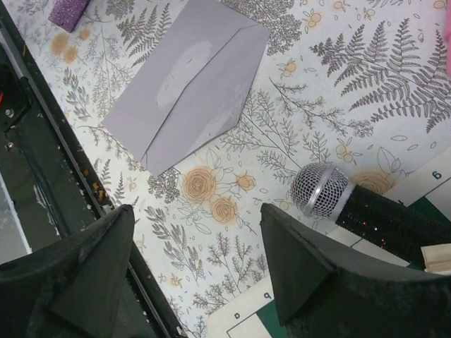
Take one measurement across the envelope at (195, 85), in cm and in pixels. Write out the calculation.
True size: about 21.8 cm
Edge pixels: (140, 162), (245, 17)
Size in the image = sqrt((245 - 140)^2 + (162 - 17)^2) = 179 px
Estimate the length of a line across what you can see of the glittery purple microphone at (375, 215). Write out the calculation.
True size: about 3.7 cm
Edge pixels: (364, 238), (385, 197)
Size in the image = sqrt((385 - 364)^2 + (238 - 197)^2) = 46 px
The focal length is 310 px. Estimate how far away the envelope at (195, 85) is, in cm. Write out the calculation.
Depth = focal length * true size / size in the image = 310 * 21.8 / 179 = 37.8 cm
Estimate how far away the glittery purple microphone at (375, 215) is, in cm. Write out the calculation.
Depth = focal length * true size / size in the image = 310 * 3.7 / 46 = 24.9 cm
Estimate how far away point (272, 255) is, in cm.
12.6
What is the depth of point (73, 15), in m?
0.476
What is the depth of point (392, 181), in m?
0.272
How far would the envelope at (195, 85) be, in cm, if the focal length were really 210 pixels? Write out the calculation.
Depth = focal length * true size / size in the image = 210 * 21.8 / 179 = 25.6 cm
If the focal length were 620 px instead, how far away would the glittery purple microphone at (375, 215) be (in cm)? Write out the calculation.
Depth = focal length * true size / size in the image = 620 * 3.7 / 46 = 49.9 cm
